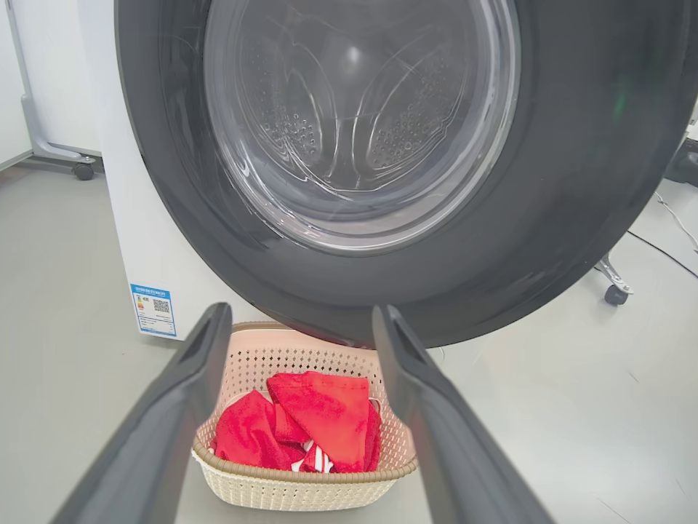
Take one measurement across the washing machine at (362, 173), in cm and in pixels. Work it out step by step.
True size ≈ 54.9 cm
Endpoints: (106, 173), (662, 173)
Size in the image = 662 − 106 = 556 px
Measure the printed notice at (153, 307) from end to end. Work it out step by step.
True size ≈ 8.0 cm
Endpoints: (150, 287), (157, 334)
Size in the image = √((157 − 150)² + (334 − 287)²) = 48 px
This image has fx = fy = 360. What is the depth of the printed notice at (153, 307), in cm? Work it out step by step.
Depth = focal length × true size ÷ size in the image = 360 × 8.0 ÷ 48 = 60.0 cm
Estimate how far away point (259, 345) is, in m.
0.501
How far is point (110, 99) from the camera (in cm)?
40.7
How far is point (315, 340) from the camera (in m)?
0.505
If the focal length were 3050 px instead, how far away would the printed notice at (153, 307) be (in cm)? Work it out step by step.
Depth = focal length × true size ÷ size in the image = 3050 × 8.0 ÷ 48 = 508.3 cm
